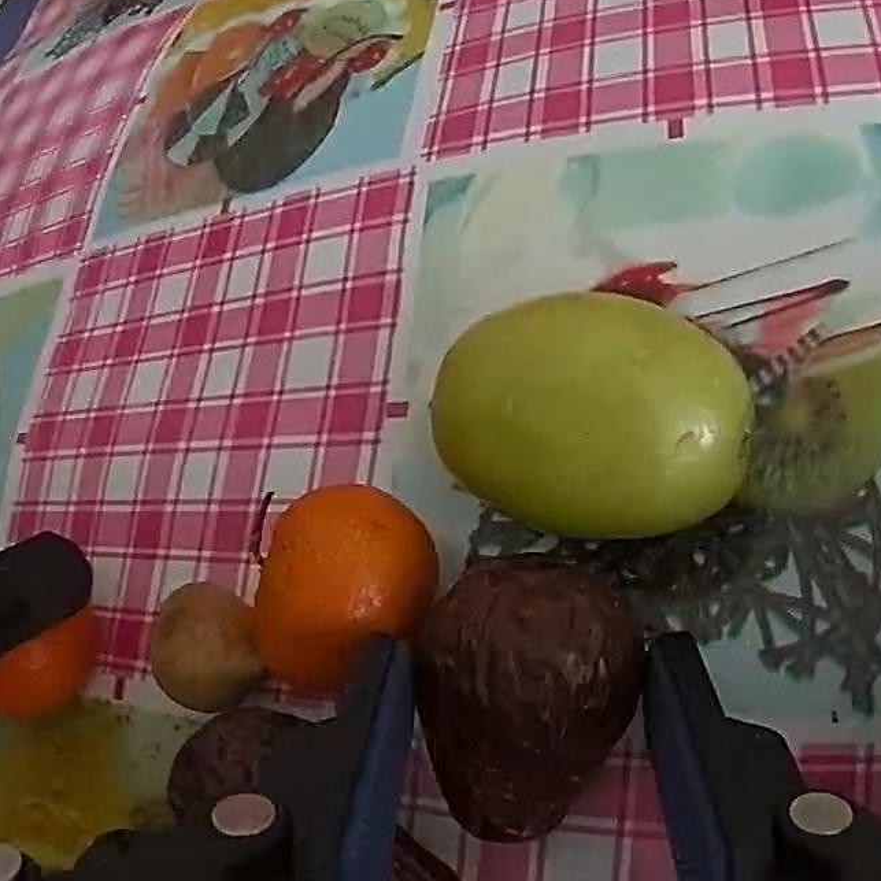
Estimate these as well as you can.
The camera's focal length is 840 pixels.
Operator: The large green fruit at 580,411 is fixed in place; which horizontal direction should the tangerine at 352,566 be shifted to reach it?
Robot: right
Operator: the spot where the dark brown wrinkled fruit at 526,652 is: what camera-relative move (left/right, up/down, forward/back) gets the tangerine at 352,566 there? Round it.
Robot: right 3 cm; down 1 cm; back 2 cm
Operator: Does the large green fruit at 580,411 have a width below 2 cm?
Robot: no
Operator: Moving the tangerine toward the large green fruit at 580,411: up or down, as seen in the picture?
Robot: up
